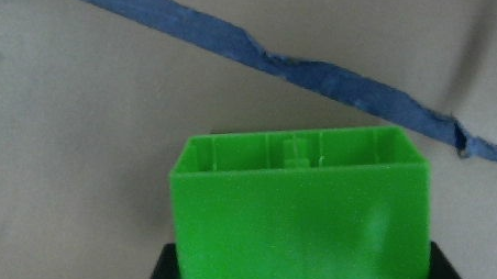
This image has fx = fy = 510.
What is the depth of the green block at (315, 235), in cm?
12.8
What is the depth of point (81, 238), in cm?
16.7
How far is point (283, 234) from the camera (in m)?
0.13
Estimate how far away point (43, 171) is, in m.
0.16
